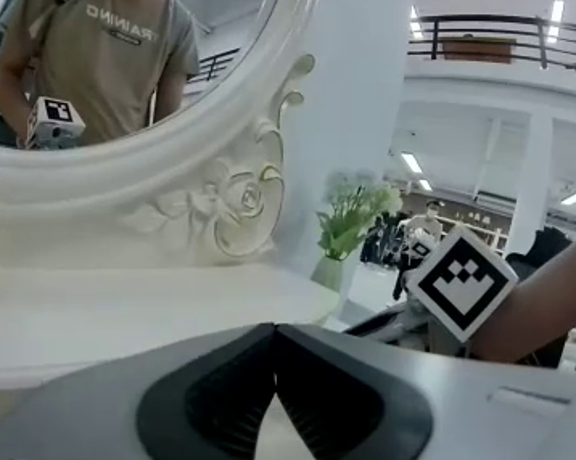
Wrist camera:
Camera-to-spot at (171, 303) range?
a: 9.6 cm
b: 13.9 cm
c: 28.9 cm
d: 20.0 cm
d
Camera-to-spot at (140, 296) range?
a: 36.6 cm
b: 19.2 cm
b
Camera-to-spot at (372, 61) range?
a: 51.9 cm
b: 108.6 cm
a
Camera-to-spot at (275, 50) range?
a: 14.6 cm
b: 26.0 cm
b
Camera-to-spot at (245, 234) range?
a: 20.7 cm
b: 7.8 cm
c: 33.7 cm
d: 12.7 cm
c
Camera-to-spot at (391, 336) range?
a: 19.6 cm
b: 32.6 cm
a
camera to the spot at (182, 160) distance pls
a: 21.6 cm
b: 34.5 cm
a
